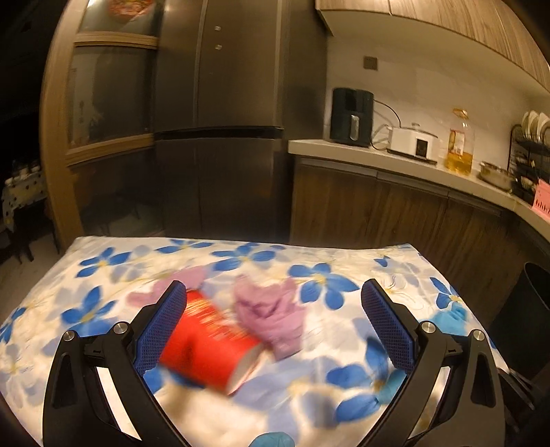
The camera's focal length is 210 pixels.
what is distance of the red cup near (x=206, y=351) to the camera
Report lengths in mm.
approx. 130 millimeters
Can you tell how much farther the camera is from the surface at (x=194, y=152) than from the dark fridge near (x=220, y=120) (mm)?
approx. 111 millimeters
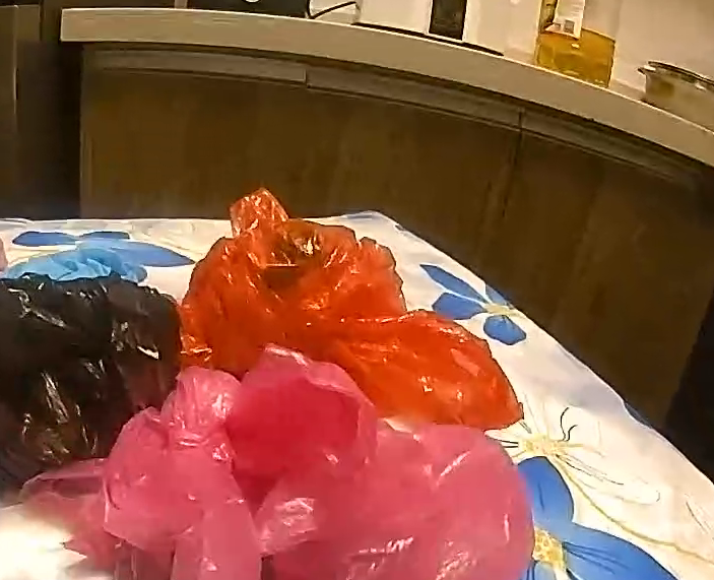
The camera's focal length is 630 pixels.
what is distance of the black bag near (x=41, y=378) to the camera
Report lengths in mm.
approx. 149 millimeters
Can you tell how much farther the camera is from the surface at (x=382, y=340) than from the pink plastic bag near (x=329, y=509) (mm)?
approx. 110 millimeters
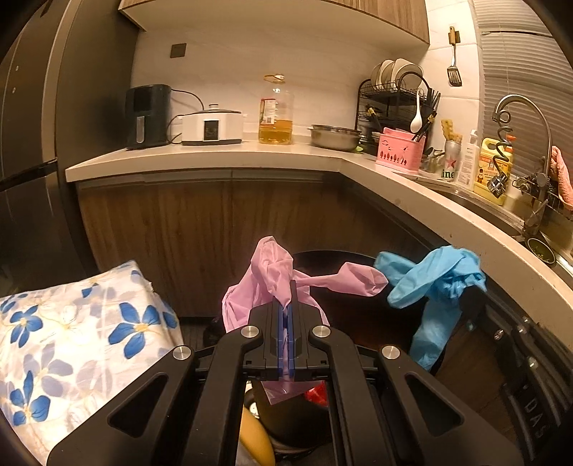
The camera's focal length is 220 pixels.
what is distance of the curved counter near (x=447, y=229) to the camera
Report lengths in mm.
approx. 279 millimeters
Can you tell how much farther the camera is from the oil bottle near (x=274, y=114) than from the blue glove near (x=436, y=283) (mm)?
approx. 755 millimeters
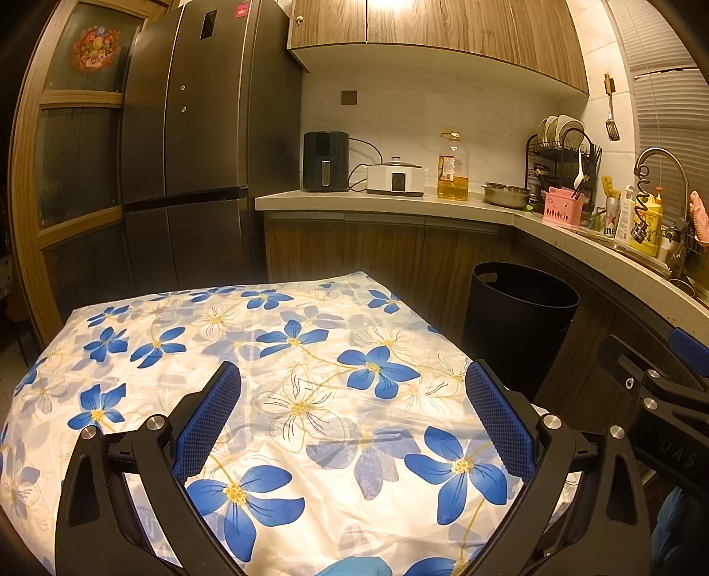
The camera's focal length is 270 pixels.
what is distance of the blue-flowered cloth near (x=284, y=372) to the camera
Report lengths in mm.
approx. 316 millimeters
